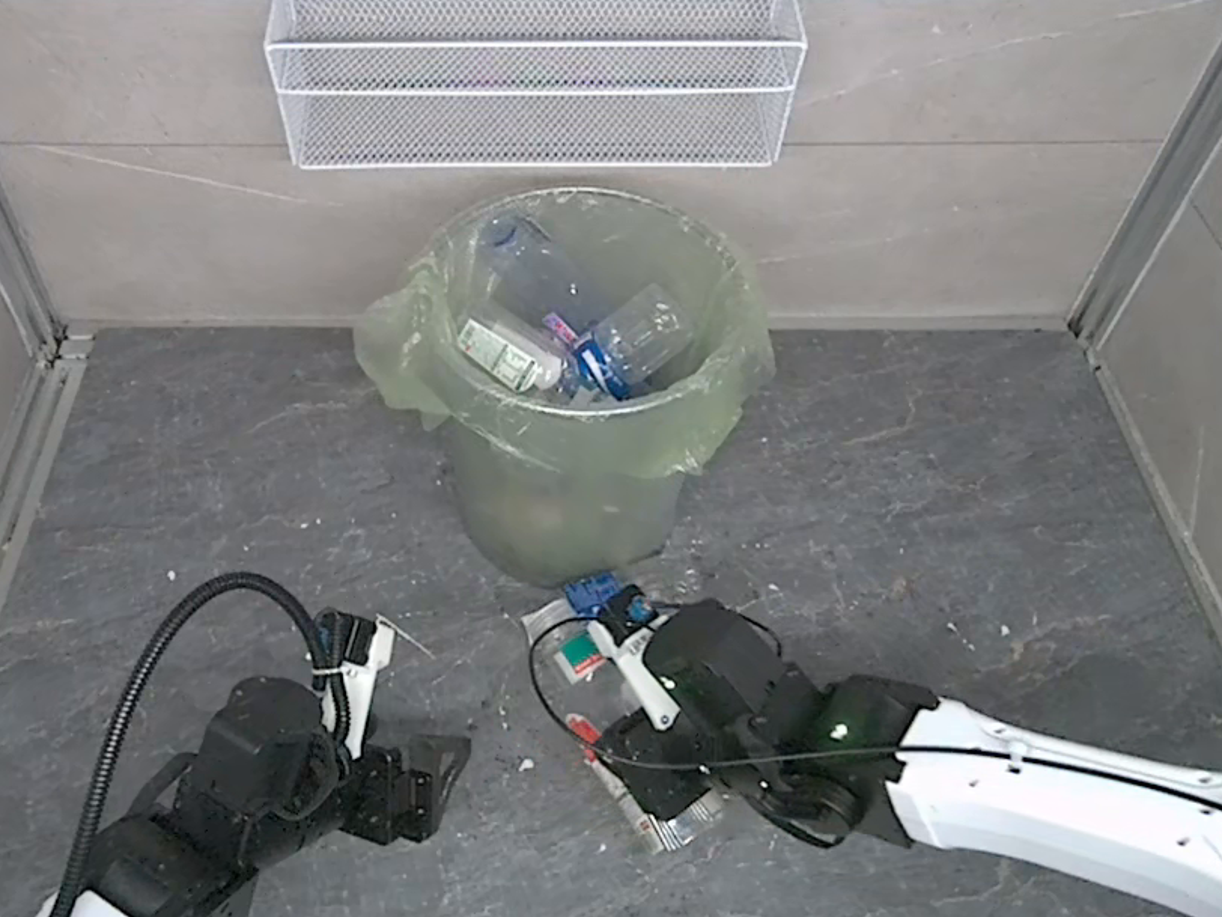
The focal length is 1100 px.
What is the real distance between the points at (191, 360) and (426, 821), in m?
0.66
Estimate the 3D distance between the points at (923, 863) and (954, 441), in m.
0.45
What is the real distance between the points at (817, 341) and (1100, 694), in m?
0.46
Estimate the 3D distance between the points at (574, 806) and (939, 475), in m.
0.51
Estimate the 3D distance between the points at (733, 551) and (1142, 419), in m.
0.52
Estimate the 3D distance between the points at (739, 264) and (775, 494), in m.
0.30
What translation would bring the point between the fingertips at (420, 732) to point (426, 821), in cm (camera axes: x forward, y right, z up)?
-9.5, 1.3, -3.2
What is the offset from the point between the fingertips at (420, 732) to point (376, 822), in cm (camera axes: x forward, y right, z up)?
-10.2, -2.0, -3.1
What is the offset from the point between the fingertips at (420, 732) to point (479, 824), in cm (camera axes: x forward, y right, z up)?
5.5, 4.2, -8.9
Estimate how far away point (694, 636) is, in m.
0.65
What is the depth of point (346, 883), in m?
0.85
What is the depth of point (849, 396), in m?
1.18
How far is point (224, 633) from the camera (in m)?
0.99
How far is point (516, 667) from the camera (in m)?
0.97
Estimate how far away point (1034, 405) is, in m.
1.18
